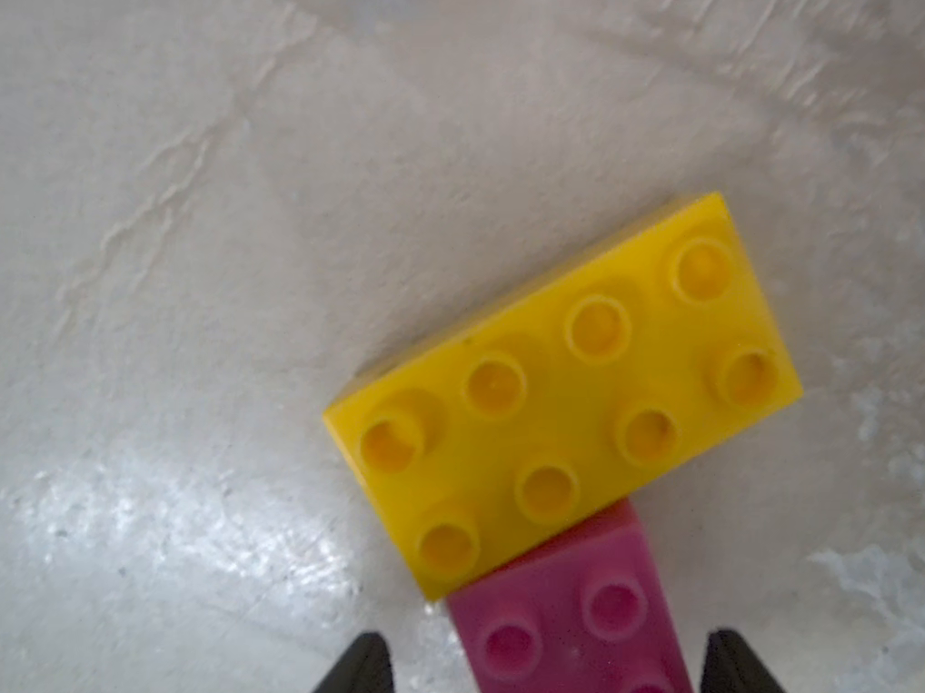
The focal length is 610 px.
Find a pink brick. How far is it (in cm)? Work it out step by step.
Location: (574, 664)
Endpoints: (476, 679), (667, 606)
Span in pixels = sqrt((667 - 476)^2 + (679 - 606)^2) = 204 px
Physical span ≈ 3.2 cm
Depth = focal length * physical span / span in pixels = 610 * 3.2 / 204 = 9.6 cm
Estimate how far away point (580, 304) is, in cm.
8.6
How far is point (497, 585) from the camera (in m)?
0.094
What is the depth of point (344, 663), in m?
0.088
